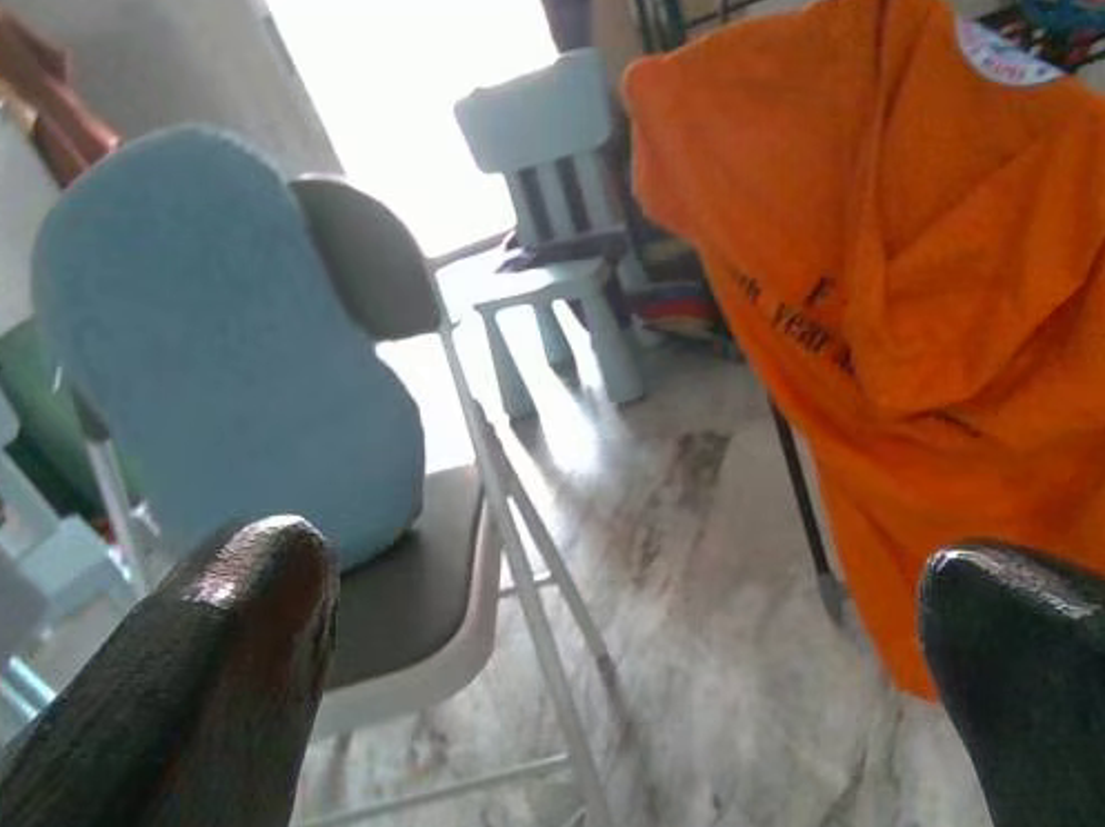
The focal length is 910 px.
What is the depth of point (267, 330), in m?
0.857
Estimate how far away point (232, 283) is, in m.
0.854
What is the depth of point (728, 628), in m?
1.260
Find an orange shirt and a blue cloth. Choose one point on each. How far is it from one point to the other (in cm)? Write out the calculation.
Orange shirt: at (1003, 287), depth ≈ 53.1 cm
Blue cloth: at (187, 307), depth ≈ 86.0 cm
Gap across the image ≈ 62.8 cm
Depth gap = 86.0 - 53.1 = 32.9 cm
Distance = sqrt(gap across the image^2 + depth gap^2) = sqrt(62.8^2 + 32.9^2) = 70.9 cm
